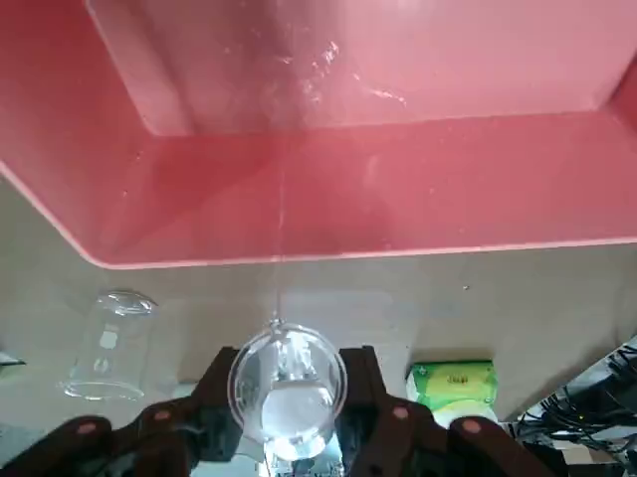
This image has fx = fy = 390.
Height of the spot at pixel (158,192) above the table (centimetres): 5.2
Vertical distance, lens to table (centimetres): 21.5
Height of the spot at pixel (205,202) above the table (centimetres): 6.1
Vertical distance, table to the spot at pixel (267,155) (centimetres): 2.5
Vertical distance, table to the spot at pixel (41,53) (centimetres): 5.0
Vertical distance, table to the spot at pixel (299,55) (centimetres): 0.0
